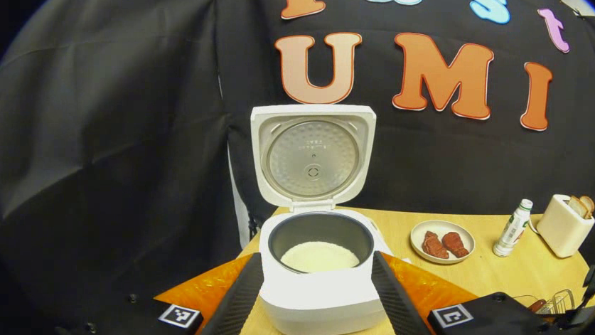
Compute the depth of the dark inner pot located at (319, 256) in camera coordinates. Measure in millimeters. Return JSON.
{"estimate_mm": 493}

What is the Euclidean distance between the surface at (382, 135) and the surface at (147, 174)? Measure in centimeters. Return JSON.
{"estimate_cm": 80.6}

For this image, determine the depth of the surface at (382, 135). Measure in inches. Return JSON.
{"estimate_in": 28.6}

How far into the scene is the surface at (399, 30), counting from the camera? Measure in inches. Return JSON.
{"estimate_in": 22.6}

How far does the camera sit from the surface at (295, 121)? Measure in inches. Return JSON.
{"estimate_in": 16.6}

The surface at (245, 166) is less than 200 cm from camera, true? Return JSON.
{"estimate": true}

